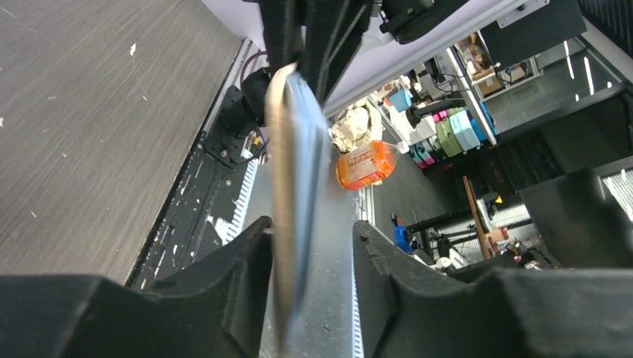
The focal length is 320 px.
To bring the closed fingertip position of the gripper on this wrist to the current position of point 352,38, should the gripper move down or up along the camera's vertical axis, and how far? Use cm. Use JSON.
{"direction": "up", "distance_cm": 9.9}

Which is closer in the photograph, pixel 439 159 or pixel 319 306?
pixel 319 306

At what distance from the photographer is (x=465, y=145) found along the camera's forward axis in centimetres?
448.6

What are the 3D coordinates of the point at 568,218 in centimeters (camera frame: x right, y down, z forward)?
(249.9, 37.5, 315.9)

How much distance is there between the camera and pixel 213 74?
0.66 metres

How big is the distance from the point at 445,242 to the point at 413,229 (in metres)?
0.50

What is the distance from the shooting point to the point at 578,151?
3938 mm

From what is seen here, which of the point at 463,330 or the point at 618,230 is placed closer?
the point at 463,330

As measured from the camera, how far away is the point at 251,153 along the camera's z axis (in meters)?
0.65

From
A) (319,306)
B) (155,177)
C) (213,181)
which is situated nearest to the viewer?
(155,177)

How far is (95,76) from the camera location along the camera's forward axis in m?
0.45

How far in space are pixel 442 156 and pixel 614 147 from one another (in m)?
1.91

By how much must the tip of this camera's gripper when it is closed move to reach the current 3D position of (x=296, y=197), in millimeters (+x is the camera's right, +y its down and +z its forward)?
(-4, -12, -36)

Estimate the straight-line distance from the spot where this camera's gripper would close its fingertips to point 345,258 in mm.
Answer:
660

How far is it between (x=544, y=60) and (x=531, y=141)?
43.99 inches

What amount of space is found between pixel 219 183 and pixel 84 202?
0.21 m

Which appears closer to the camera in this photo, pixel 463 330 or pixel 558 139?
pixel 463 330

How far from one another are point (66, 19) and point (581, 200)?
410.6cm

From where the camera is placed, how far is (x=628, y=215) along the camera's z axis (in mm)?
2925

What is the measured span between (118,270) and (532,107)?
5235mm

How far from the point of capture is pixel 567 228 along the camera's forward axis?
3.11 m

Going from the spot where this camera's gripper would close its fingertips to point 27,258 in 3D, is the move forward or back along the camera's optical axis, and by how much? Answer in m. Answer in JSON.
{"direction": "forward", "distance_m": 0.164}

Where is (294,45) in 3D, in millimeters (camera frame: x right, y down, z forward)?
(-10, -59, 140)

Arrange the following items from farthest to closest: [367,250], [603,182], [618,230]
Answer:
1. [603,182]
2. [618,230]
3. [367,250]

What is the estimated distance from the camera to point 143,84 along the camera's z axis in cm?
50.6

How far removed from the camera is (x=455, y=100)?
1363mm

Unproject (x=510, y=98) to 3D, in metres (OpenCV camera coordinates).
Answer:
(2.770, -1.182, 4.549)
